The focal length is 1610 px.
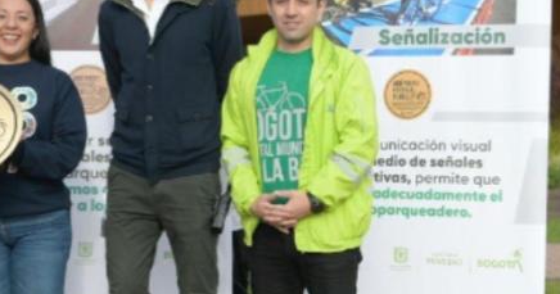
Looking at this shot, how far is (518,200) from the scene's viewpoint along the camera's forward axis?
5.92 metres

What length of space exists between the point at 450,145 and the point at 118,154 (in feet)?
4.18

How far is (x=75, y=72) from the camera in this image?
609cm

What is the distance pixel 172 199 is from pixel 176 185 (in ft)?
0.16

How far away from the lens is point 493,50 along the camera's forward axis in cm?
590

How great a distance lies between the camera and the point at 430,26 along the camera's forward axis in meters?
5.96

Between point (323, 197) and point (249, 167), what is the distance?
0.28m

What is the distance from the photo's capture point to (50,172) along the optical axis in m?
5.30

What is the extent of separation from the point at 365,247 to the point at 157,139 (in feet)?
3.59

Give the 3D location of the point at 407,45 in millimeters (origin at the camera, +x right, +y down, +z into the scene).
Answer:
(469, -374, 5971)

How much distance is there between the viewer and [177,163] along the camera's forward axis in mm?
5354

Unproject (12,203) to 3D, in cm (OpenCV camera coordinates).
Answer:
(-90, 19, 535)

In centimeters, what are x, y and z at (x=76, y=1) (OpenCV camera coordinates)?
(-78, -56, 611)

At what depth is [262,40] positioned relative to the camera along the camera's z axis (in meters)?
5.49

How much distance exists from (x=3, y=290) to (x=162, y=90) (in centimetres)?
88

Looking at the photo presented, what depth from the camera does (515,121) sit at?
589 cm

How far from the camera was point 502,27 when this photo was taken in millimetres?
5891

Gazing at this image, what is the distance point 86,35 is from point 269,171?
1.19 meters
